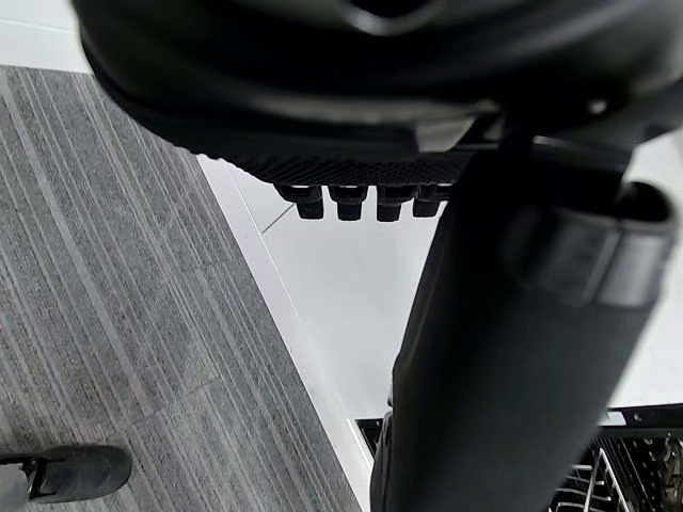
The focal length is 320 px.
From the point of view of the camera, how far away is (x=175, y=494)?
19.21 inches

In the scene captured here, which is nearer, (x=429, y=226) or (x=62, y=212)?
(x=429, y=226)

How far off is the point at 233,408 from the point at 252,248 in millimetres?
317

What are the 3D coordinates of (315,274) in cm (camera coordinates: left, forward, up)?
(7.6, 57.9, -0.8)

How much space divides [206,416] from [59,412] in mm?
202

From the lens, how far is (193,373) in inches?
22.13

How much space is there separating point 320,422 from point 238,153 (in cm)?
72.2

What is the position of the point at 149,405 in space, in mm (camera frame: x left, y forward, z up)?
(332, 506, -217)

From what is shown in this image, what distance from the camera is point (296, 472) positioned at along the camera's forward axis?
0.619 m

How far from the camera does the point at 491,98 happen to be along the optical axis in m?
0.047

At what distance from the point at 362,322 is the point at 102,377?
407 millimetres

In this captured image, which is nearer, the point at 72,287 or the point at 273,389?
the point at 72,287

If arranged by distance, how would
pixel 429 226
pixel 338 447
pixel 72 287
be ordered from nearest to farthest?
pixel 429 226 < pixel 72 287 < pixel 338 447

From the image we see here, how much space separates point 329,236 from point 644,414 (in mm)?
450

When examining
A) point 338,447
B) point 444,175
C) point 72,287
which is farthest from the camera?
point 338,447

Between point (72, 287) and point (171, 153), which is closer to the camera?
point (72, 287)

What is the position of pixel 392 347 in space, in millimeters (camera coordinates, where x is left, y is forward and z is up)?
(-57, 512, -124)

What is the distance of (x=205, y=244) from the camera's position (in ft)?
2.161

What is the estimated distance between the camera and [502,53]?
0.042m

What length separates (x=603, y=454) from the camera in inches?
14.52

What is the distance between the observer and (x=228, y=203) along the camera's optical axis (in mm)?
688

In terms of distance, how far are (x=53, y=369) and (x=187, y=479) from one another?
10.15 inches

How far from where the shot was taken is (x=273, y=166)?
6.8 centimetres
